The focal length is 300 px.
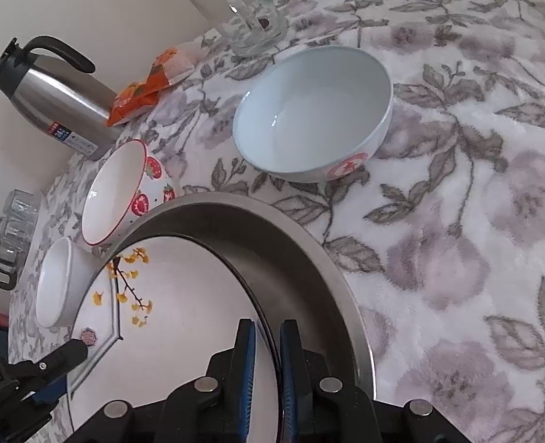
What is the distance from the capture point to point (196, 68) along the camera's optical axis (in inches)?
14.88

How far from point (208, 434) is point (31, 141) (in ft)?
2.513

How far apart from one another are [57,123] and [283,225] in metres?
0.445

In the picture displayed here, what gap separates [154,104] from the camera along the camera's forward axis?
0.398m

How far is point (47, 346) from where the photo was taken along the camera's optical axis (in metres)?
0.353

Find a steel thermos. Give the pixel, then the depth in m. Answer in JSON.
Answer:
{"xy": [57, 90], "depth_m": 0.340}

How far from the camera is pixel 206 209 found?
183mm

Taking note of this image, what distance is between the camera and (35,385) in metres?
0.121

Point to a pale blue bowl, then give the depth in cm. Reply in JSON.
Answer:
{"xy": [315, 114], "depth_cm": 21.2}

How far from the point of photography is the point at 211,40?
1.358 ft

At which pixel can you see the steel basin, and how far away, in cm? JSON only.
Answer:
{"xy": [325, 277], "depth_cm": 12.9}

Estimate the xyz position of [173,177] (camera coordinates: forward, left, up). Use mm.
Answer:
(308, 108, 49)

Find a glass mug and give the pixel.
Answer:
(244,9)

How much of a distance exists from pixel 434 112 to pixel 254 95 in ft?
0.456

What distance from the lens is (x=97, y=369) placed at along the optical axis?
16.7 cm

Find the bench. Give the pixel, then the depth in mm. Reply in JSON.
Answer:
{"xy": [497, 210], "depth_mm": 145}

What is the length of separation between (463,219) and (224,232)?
15.0cm

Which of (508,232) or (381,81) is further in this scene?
(381,81)

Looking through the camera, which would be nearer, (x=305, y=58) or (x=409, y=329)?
(x=409, y=329)

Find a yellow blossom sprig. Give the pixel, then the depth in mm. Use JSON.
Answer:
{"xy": [136, 305], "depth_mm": 172}

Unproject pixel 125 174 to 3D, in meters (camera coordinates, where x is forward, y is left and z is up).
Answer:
(0.305, 0.166, 0.057)

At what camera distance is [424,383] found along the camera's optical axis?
132 mm

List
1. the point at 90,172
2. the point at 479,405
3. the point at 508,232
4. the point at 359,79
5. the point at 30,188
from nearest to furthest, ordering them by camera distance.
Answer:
the point at 479,405, the point at 508,232, the point at 359,79, the point at 90,172, the point at 30,188
